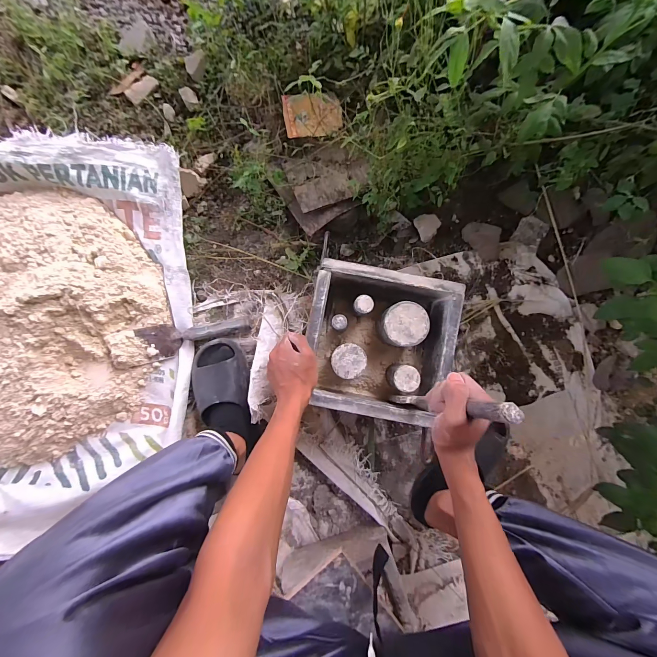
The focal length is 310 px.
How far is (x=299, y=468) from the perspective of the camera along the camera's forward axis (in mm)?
635

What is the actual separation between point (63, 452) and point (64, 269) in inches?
14.01

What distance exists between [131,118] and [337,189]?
0.46 meters

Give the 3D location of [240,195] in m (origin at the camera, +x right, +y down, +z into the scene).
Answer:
(-0.185, -0.280, 0.653)

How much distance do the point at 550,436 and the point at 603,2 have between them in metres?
0.65

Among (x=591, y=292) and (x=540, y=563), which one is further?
(x=591, y=292)

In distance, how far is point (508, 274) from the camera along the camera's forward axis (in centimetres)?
63.7

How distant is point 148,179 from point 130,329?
0.30 m

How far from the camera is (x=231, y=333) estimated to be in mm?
626

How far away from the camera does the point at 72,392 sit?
1.948 ft

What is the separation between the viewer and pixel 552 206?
1.947 feet

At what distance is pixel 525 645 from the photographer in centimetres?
27.8

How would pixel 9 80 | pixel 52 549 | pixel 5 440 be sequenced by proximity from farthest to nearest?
1. pixel 9 80
2. pixel 5 440
3. pixel 52 549

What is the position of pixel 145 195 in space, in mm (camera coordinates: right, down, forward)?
(-363, -263, 616)

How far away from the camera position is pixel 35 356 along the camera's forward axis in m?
0.58

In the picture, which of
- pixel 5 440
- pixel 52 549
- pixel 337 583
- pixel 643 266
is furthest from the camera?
pixel 5 440

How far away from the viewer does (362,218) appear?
0.66m

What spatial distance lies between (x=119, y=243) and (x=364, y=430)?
625 mm

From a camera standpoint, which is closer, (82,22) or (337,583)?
(337,583)

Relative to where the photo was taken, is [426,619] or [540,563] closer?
[540,563]

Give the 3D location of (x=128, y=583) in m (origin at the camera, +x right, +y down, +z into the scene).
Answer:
(-0.132, 0.168, 0.205)

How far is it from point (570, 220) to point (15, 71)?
3.862ft

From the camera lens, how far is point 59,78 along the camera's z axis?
2.070 ft
